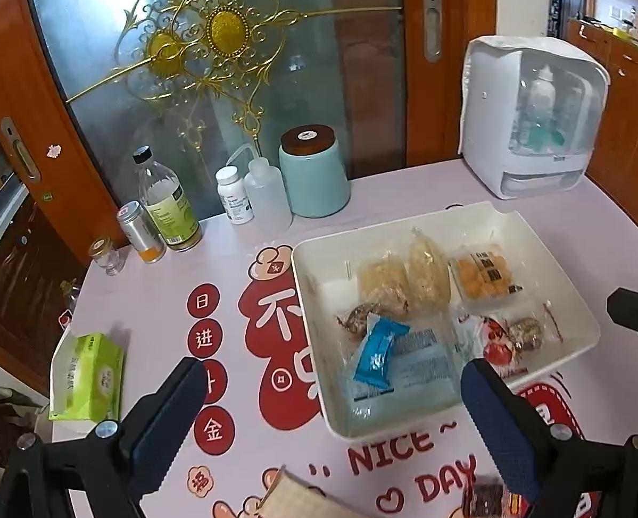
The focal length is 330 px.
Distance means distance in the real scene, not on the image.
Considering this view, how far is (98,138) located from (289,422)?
55.6 centimetres

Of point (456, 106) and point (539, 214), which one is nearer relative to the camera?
point (539, 214)

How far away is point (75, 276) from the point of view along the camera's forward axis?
1.344 m

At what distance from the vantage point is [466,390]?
9.9cm

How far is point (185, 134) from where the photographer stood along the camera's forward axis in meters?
0.531

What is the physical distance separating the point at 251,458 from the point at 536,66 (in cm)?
70.3

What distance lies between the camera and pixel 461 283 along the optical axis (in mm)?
394

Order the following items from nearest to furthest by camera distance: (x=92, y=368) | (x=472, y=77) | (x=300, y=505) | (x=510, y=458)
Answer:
(x=510, y=458), (x=300, y=505), (x=92, y=368), (x=472, y=77)

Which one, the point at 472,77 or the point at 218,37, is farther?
the point at 472,77

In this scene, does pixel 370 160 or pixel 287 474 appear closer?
pixel 287 474

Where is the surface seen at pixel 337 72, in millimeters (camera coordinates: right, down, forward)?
(30, -331, 514)

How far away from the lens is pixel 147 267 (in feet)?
1.796

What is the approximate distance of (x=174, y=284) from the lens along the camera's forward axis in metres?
0.507

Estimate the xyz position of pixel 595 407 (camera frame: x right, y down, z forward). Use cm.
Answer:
(34.9, 18.4, 26.9)

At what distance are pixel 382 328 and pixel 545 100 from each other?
1.567 feet

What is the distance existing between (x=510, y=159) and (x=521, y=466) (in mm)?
523

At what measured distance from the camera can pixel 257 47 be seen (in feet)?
1.446

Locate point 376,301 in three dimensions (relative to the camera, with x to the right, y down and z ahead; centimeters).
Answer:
(7.0, 5.1, 39.3)

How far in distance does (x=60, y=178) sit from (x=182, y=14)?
14.84 inches

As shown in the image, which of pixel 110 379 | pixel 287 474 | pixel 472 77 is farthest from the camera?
pixel 472 77

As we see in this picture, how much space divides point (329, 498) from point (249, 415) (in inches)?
5.35

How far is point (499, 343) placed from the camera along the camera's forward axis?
305mm

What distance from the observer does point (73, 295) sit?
121.0 centimetres
